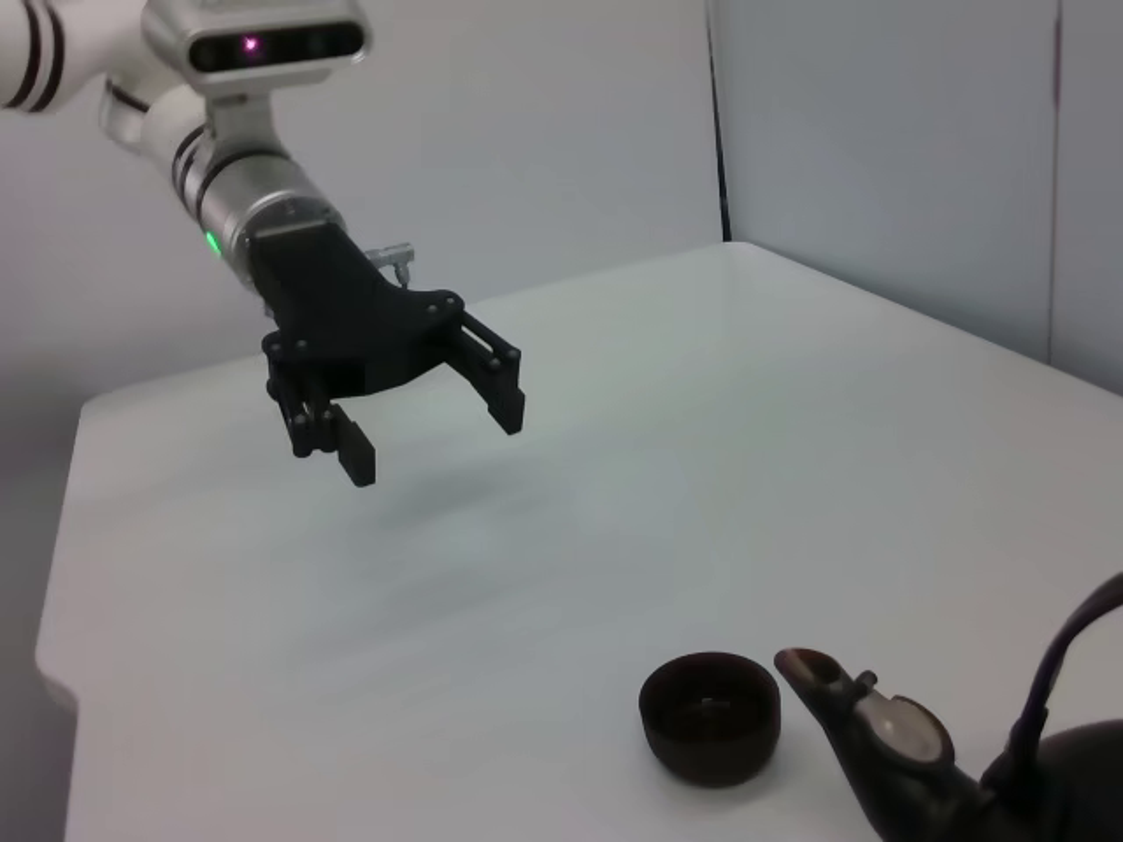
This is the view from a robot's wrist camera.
grip width for the teacup seen at column 709, row 713 ... 4.9 cm.
